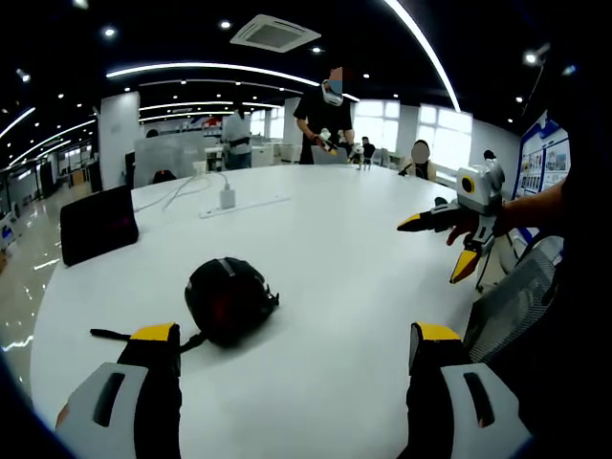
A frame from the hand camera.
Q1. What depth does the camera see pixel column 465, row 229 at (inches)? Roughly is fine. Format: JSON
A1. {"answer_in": 10}

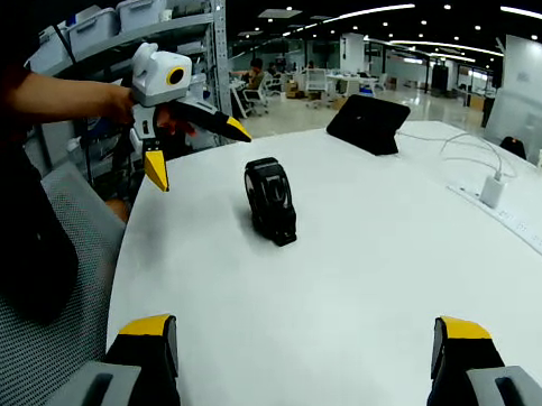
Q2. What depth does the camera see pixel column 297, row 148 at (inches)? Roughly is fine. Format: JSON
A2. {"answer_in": 23}

